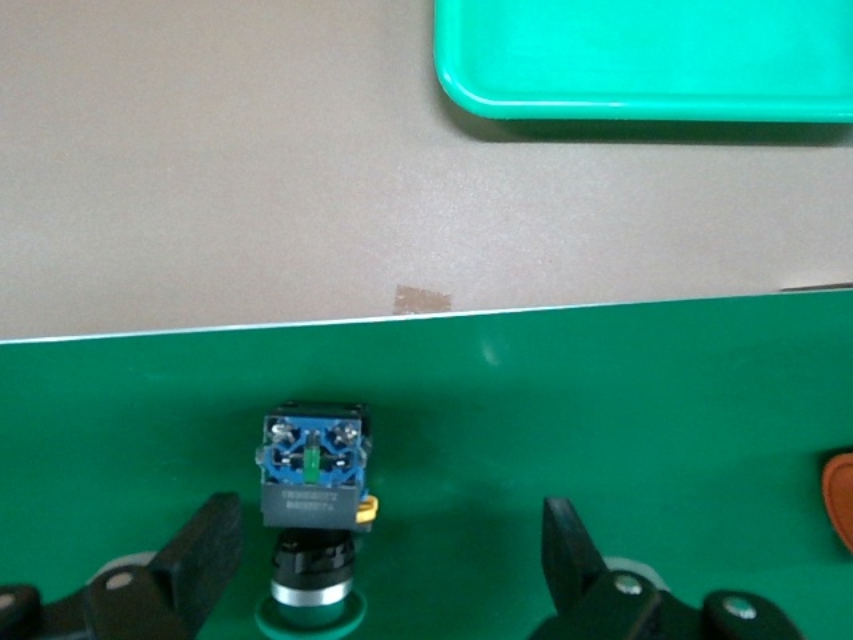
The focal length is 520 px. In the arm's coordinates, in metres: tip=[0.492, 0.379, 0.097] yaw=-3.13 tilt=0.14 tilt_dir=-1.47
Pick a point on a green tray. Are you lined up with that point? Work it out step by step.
Green tray: pixel (760, 60)
Going straight down, the gripper lands at: (402, 479)
Gap right in the image ≈ 0.184 m
Gap up in the image ≈ 0.195 m
Image right, in the arm's axes = (cos(yaw), sin(yaw)) = (cos(-3.13), sin(-3.13)) = (-1.000, -0.012)
Image up, in the arm's axes = (-sin(yaw), cos(yaw)) = (0.012, -1.000)
Move = gap right * image right + gap up * image up = 0.184 * (-1.000, -0.012) + 0.195 * (0.012, -1.000) = (-0.182, -0.197) m
Goal = tip + move = (0.492, 0.379) + (-0.182, -0.197) = (0.310, 0.182) m
Distance to move = sqrt((-0.182)^2 + (-0.197)^2) = 0.268 m
Lined up (within 0.02 m)? 0.268 >= 0.02, so no
